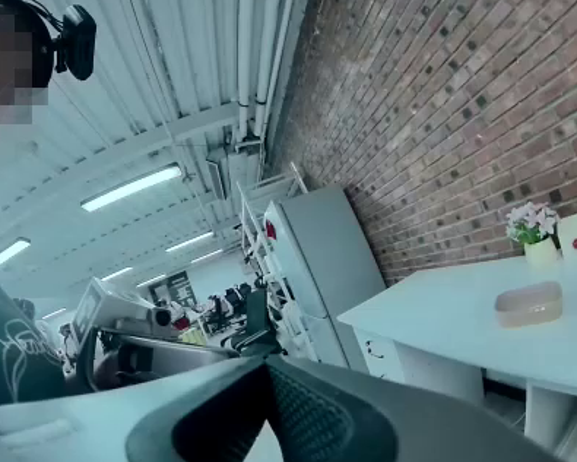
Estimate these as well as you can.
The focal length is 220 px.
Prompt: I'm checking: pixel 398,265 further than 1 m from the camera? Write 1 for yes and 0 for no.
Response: 1

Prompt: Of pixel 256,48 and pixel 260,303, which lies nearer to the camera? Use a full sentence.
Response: Of the two, pixel 256,48 and pixel 260,303, the one nearest the camera is pixel 256,48.

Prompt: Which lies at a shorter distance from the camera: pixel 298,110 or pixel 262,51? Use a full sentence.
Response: From the camera's viewpoint, the closer of pixel 298,110 and pixel 262,51 is pixel 262,51.

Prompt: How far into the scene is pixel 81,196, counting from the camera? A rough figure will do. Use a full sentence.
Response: Along the camera's viewing axis, pixel 81,196 is 2.2 m out.

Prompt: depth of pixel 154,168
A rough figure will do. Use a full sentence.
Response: From where the picture was taken, pixel 154,168 is about 2.6 m away.

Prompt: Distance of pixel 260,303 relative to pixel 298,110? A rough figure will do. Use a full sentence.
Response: The straight-line distance between pixel 298,110 and pixel 260,303 is 1.8 m.

